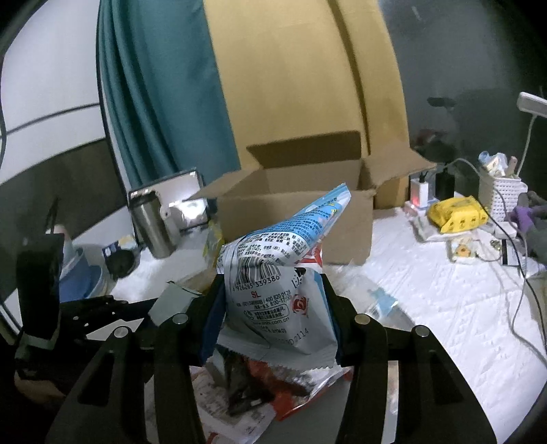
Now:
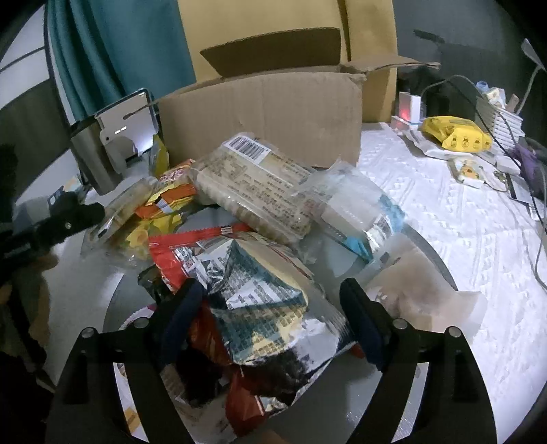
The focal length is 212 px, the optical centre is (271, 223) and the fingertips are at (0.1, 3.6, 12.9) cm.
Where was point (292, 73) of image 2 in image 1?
[320, 191]
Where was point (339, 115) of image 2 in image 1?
[356, 223]
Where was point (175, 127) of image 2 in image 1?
[231, 223]
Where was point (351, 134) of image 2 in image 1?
[365, 235]
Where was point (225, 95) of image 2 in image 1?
[268, 204]
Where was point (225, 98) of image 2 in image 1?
[268, 206]
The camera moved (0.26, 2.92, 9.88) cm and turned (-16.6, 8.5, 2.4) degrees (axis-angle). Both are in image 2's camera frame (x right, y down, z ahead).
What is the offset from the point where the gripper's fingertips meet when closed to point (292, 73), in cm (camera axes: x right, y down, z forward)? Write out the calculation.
Same point in image 1: (320, 191)
Lens distortion: too large to triangulate
Depth: about 18.6 cm
Right of the camera: about 2.3 cm
Down from the camera: about -16.2 cm
From the fingertips = (right, down, depth) - fingertips = (2.3, -16.2, 18.6) - (0.1, 3.6, 12.9) = (2.2, -19.8, 5.7) cm
Is that point where the fingertips would close? no
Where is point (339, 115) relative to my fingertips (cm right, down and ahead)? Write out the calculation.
Same point in image 1: (356, 223)
Lens distortion: too large to triangulate
Depth: about 20.1 cm
Right of the camera: about 7.5 cm
Down from the camera: about -11.8 cm
From the fingertips = (right, down, depth) - fingertips = (7.5, -11.8, 20.1) - (0.1, 3.6, 12.9) = (7.4, -15.4, 7.2) cm
Is that point where the fingertips would close? no
